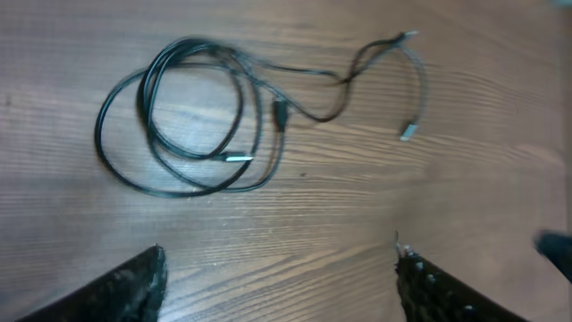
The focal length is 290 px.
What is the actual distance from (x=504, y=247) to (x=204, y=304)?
0.59m

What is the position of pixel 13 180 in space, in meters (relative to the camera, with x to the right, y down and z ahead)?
(-0.215, 0.015, 0.226)

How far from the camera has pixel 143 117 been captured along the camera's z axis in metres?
0.27

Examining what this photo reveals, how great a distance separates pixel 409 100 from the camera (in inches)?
17.76

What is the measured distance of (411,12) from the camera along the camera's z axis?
46.1 cm

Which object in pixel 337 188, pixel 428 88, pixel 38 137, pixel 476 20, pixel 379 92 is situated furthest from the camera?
pixel 476 20

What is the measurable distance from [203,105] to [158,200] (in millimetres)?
105

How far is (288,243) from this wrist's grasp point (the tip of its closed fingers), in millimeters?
255

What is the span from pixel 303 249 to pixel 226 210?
0.357 ft

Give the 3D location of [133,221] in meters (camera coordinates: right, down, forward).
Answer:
(-0.141, 0.055, 0.265)

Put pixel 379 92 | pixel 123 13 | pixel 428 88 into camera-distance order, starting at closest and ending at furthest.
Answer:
1. pixel 123 13
2. pixel 379 92
3. pixel 428 88

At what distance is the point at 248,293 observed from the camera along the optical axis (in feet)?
1.04

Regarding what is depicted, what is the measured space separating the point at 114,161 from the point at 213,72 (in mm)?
130

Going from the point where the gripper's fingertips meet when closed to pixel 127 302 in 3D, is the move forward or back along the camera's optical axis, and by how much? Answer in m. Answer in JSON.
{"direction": "back", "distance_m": 0.022}

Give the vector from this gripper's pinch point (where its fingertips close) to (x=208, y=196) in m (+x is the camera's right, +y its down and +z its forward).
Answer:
(-0.080, 0.002, 0.204)

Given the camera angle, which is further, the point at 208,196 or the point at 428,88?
the point at 428,88

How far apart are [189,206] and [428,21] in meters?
0.47

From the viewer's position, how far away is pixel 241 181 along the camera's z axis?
31.6 centimetres

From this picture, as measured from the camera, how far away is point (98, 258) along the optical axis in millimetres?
251

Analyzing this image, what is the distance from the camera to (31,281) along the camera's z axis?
0.23 metres

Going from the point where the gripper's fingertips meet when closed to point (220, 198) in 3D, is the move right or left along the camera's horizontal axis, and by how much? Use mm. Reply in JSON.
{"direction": "left", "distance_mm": 69}

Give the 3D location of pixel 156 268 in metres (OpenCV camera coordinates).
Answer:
(-0.040, 0.033, 0.088)

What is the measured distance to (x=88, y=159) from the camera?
0.25m

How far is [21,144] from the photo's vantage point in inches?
9.01

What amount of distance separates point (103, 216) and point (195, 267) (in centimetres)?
9.8

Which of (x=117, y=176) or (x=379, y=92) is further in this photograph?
(x=379, y=92)

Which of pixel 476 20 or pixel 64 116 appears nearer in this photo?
pixel 64 116
